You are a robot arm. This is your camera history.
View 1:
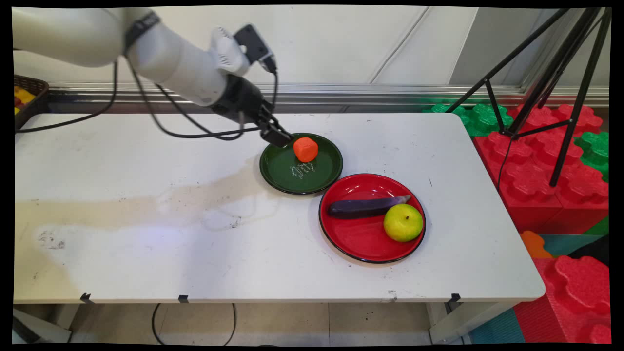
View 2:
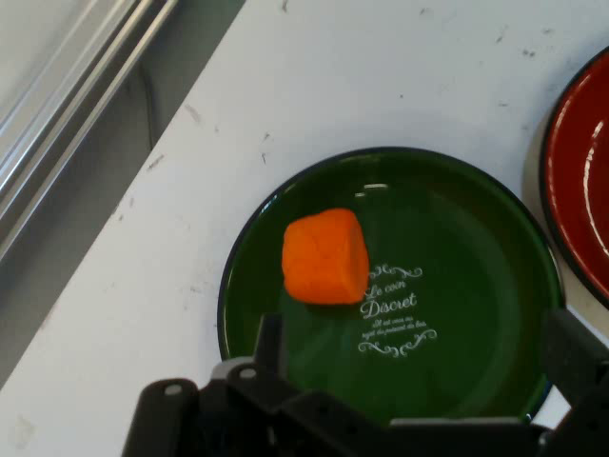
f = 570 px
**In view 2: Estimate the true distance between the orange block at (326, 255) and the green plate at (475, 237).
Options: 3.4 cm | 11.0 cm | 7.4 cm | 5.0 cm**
11.0 cm

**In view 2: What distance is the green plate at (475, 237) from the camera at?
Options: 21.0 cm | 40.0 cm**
40.0 cm

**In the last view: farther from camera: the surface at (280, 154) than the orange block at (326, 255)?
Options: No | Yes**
Yes

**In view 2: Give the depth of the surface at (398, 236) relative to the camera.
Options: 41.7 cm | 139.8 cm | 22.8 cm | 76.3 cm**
41.7 cm

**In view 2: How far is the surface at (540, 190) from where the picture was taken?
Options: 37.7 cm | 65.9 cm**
37.7 cm

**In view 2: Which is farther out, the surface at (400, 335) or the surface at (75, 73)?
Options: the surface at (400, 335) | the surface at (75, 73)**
the surface at (75, 73)

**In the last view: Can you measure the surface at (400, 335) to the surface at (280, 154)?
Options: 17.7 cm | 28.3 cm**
17.7 cm

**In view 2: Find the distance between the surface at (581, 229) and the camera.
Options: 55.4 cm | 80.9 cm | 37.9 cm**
37.9 cm

